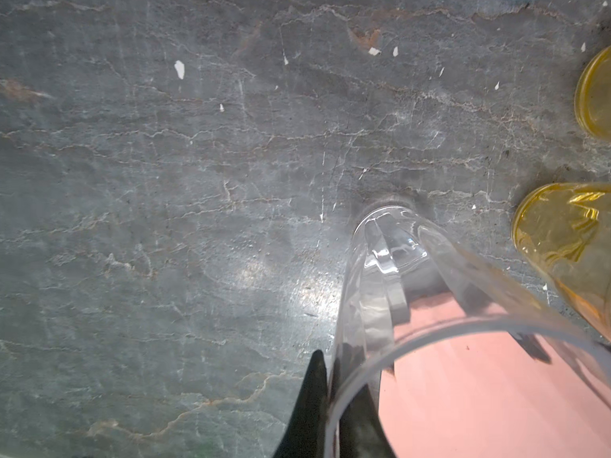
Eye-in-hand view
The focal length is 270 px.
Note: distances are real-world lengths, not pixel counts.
The distance from the spot at (25, 193) to the spot at (134, 416) is 207 mm.
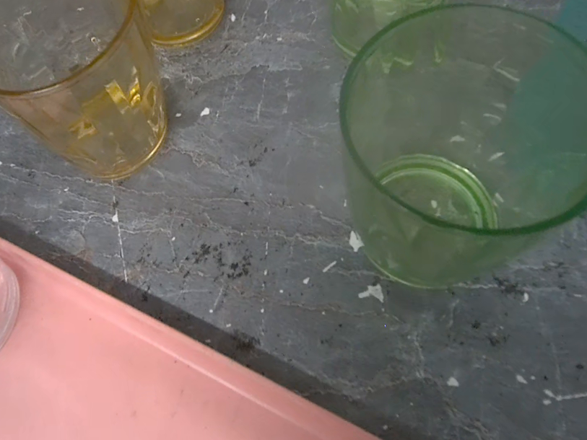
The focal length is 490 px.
The distance from the spot at (346, 345) to the spot at (170, 309) is 85 mm.
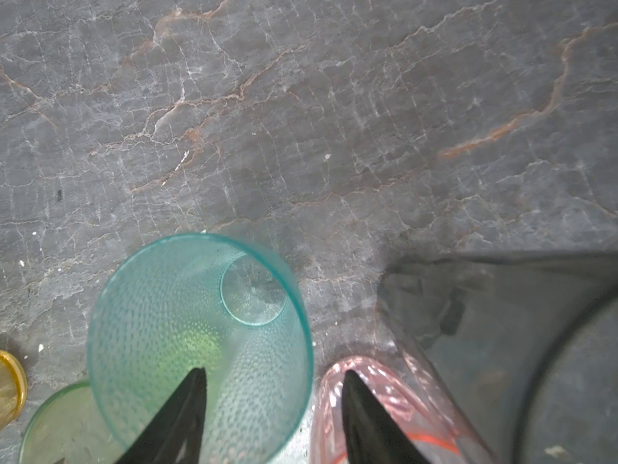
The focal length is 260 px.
The distance from the spot at (196, 409) to the spot at (359, 230) is 151 mm.
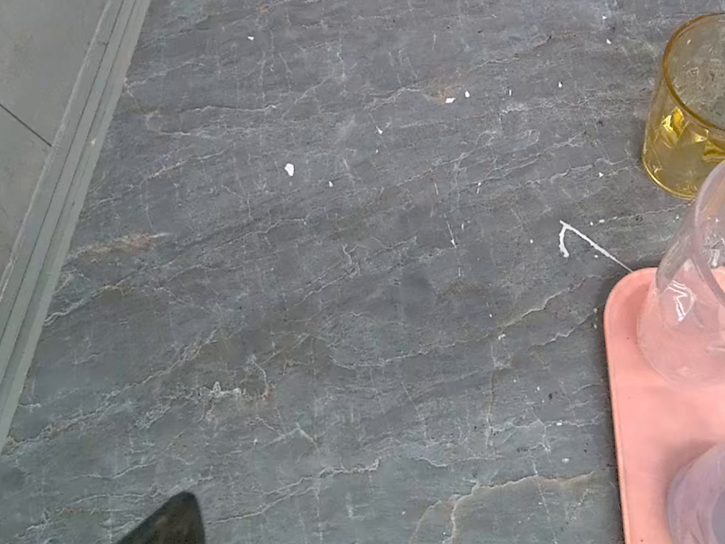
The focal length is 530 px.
The distance from the spot at (58, 233) to the spot at (381, 517) is 295 mm.
